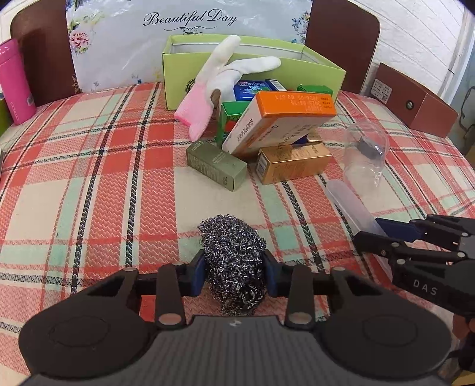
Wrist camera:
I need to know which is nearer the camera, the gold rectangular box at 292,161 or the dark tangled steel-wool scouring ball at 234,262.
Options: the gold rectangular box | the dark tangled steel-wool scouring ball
the dark tangled steel-wool scouring ball

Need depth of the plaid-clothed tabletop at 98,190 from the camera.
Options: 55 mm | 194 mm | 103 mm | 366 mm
194 mm

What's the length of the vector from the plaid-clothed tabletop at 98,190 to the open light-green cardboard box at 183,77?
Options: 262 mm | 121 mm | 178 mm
178 mm

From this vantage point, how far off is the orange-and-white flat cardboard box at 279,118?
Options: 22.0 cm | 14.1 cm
14.1 cm

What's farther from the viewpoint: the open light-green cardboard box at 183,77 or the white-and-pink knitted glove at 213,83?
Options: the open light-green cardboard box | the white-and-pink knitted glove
the open light-green cardboard box

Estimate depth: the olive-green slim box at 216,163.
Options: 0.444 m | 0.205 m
0.205 m

